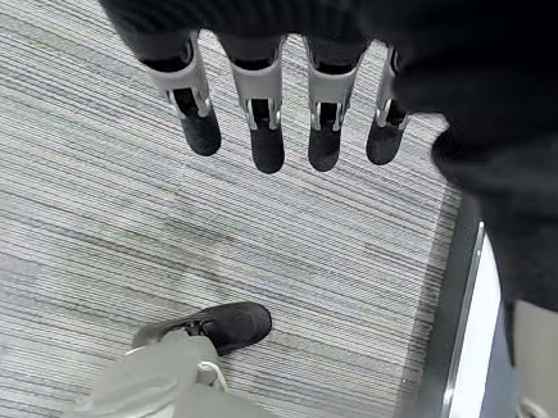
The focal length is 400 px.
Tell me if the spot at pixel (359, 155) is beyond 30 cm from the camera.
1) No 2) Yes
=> 2)
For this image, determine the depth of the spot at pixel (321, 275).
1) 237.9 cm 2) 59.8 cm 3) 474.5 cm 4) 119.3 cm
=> 2)
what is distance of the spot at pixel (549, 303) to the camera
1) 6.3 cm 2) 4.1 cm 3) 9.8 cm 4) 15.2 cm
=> 1)
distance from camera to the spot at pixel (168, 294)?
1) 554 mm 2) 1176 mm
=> 1)
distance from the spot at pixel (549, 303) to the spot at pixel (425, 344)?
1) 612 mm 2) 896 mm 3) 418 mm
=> 1)
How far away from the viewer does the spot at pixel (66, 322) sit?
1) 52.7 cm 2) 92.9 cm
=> 1)
